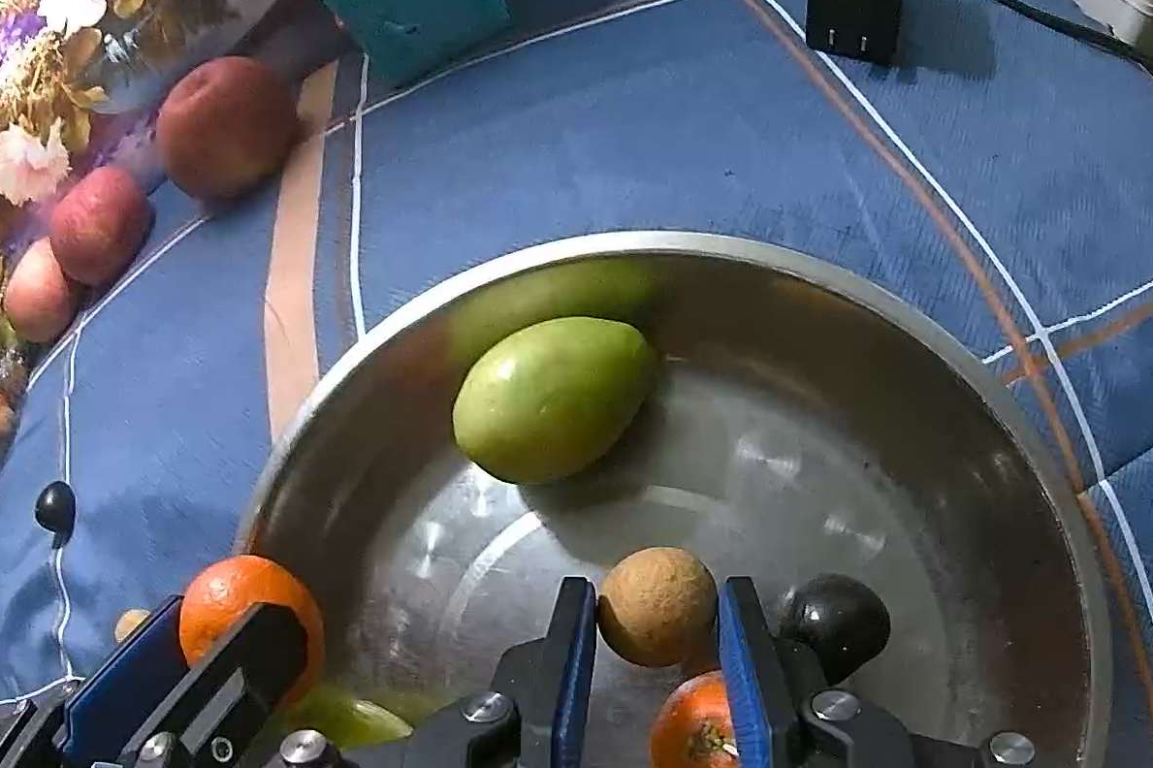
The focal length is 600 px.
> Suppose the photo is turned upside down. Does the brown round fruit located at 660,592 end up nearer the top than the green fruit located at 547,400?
yes
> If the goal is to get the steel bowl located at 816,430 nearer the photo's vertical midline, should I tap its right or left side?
right
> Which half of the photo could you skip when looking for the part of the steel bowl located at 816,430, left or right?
left
